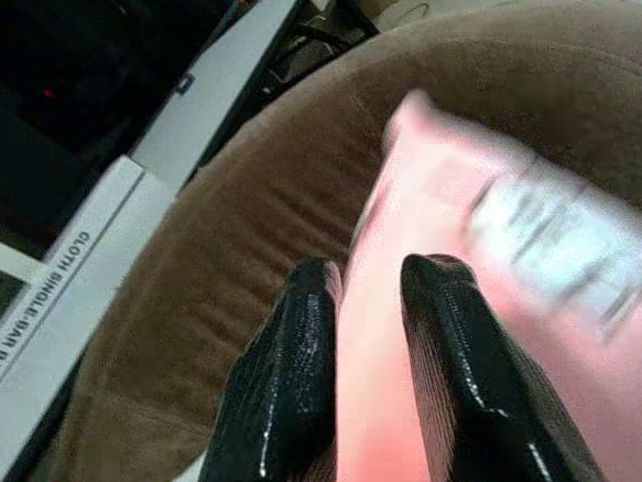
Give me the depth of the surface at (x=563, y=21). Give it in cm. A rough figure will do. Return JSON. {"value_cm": 37}
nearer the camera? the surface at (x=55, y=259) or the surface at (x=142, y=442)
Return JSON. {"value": "surface at (x=142, y=442)"}
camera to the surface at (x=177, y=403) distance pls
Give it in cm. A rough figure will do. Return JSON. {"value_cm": 50}
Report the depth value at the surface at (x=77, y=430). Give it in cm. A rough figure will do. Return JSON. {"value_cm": 51}
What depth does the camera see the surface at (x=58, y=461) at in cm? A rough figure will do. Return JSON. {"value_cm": 51}
